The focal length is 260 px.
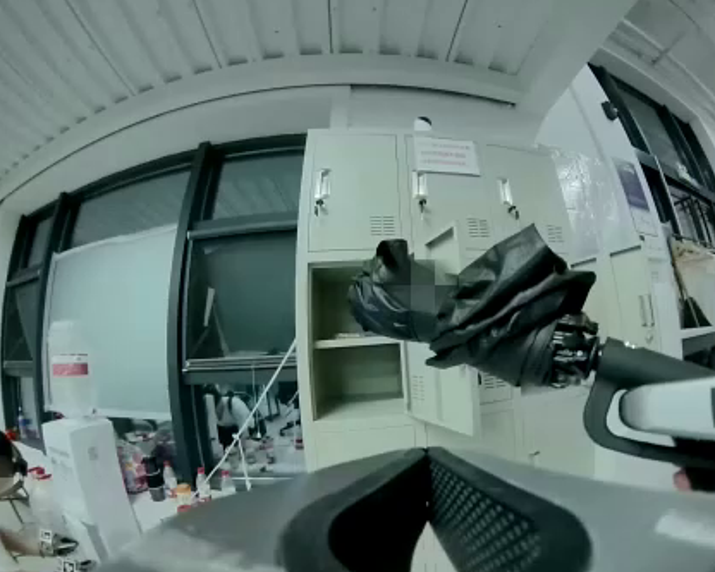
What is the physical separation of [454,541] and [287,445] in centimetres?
190.0

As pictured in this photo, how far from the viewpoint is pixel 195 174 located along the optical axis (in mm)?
1602

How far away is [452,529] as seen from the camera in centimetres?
6.6

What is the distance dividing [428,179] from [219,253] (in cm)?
133.0

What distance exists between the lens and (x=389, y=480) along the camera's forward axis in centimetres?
7.2

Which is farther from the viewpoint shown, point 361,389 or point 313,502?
point 361,389

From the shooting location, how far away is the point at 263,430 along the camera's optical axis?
1.610 m

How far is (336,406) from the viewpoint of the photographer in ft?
2.543

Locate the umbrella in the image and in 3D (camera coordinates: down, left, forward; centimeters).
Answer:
[488, 306], at (1.2, -8.4, 15.2)

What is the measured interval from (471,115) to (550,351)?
5.690ft

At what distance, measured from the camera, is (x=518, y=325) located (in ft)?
0.458

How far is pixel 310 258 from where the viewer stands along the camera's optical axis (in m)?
0.713

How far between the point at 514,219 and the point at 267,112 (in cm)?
161.4

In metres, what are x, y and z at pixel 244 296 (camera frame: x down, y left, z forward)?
(0.052, 0.651, 1.493)

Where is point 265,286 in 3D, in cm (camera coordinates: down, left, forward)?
(-0.4, 52.5, 149.1)

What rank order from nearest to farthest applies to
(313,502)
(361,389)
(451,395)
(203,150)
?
(313,502) → (451,395) → (361,389) → (203,150)

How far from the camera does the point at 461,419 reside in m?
0.413

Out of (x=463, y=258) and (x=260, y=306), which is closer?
(x=463, y=258)
